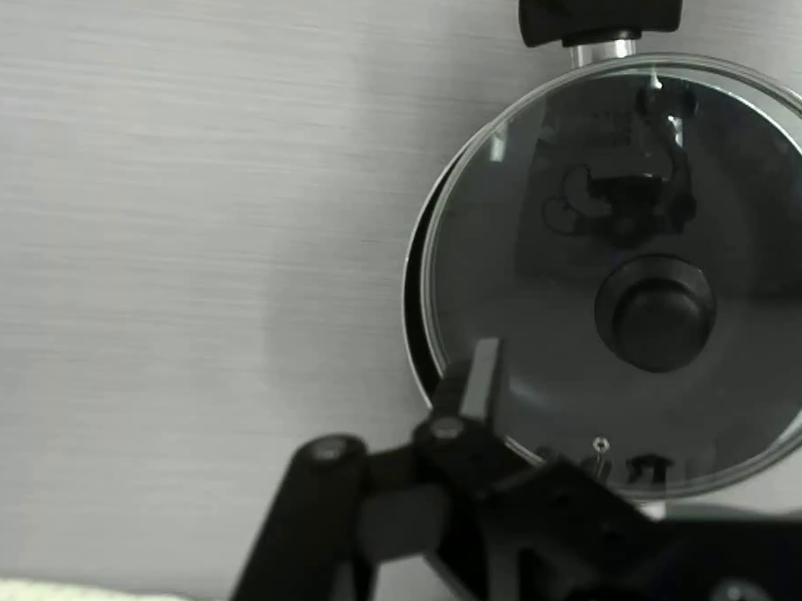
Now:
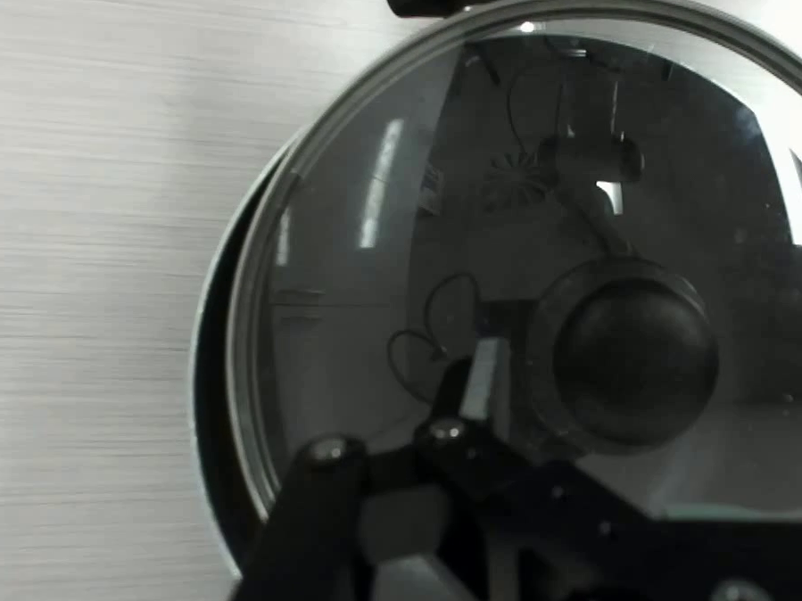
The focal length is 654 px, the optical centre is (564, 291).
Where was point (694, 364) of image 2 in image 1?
[703, 331]
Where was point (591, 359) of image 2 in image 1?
[641, 321]
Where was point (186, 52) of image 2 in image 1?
[366, 18]
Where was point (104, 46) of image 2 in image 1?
[309, 14]
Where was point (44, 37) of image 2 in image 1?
[267, 5]
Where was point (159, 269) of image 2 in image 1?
[354, 186]
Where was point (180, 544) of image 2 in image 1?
[374, 363]
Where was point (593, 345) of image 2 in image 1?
[643, 313]
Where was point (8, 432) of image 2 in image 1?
[269, 286]
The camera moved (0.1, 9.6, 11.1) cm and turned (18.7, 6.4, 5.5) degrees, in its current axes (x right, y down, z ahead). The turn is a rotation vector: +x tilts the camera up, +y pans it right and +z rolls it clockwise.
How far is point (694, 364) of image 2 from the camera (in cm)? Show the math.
In image 1: (703, 331)
Lens distortion: small
Corrected for the turn = (703, 331) rotated by (-18.7, -6.4, -5.5) degrees = (649, 544)
Shift in y = 544 - 364 = 180 px
Pixels from centre = 544 - 291 = 253 px
Depth = (focal length * move down - pixels from centre * move ahead) / shift = (654 * 9.6 - 253 * 11.1) / 180 = (6278.4 - 2808.3) / 180 = 3470.1 / 180 = 19.3 cm
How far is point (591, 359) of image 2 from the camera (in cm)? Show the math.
In image 1: (641, 321)
Lens distortion: small
Corrected for the turn = (641, 321) rotated by (-18.7, -6.4, -5.5) degrees = (583, 540)
Shift in y = 540 - 359 = 181 px
Pixels from centre = 540 - 291 = 249 px
Depth = (focal length * move down - pixels from centre * move ahead) / shift = (654 * 9.6 - 249 * 11.1) / 181 = (6278.4 - 2763.9) / 181 = 3514.5 / 181 = 19.4 cm
